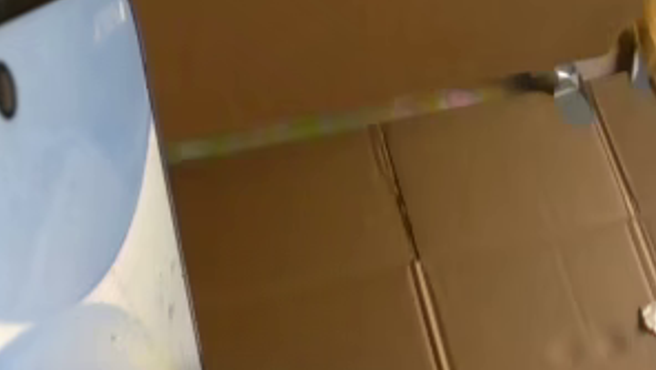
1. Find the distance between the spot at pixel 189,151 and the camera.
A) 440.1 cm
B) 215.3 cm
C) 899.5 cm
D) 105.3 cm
D) 105.3 cm
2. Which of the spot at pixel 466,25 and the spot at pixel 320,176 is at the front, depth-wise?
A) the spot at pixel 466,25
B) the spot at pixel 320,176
A) the spot at pixel 466,25
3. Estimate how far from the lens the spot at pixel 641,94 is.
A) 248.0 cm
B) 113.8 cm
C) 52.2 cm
B) 113.8 cm
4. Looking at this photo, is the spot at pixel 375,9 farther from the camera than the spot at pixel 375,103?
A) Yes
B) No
B) No
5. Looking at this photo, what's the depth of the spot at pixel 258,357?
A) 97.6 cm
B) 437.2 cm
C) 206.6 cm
A) 97.6 cm
